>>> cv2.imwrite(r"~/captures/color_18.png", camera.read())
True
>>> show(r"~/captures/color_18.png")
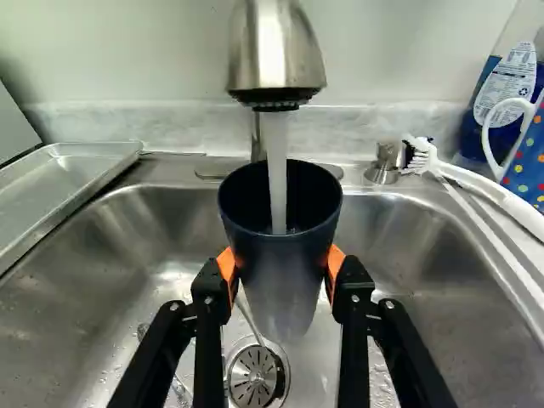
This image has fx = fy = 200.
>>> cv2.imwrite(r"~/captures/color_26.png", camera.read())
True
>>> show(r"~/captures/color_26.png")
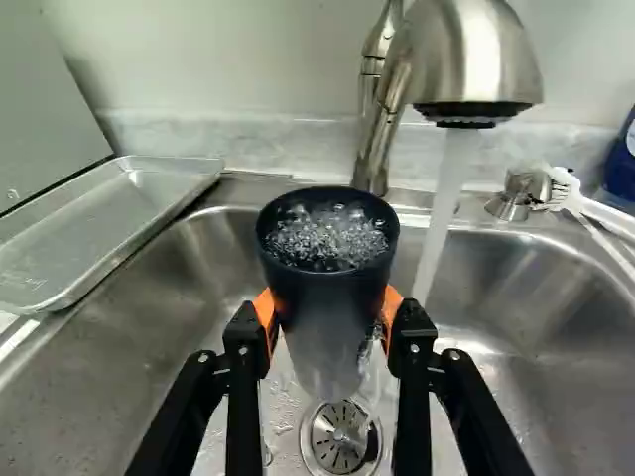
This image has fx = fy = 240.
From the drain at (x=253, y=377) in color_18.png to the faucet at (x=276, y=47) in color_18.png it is 413 millimeters.
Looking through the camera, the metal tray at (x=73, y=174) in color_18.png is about 385 millimeters away.
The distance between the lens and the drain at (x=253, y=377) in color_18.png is 321 millimeters.
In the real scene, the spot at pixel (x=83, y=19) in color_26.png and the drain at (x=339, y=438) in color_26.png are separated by 760 millimeters, point to point.
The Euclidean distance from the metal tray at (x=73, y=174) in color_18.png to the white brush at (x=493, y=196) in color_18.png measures 708 millimeters.
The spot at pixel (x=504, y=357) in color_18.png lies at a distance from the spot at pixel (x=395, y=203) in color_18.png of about 206 millimeters.
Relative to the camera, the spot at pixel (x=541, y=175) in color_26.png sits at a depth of 261 millimeters.
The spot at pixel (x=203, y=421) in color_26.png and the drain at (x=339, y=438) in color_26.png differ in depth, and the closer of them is the spot at pixel (x=203, y=421) in color_26.png.
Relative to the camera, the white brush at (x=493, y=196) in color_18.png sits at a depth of 278 millimeters.
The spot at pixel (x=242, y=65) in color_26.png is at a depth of 371 millimeters.
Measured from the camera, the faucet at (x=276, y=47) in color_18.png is 89 millimeters away.
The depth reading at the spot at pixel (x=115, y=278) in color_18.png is 346 millimeters.
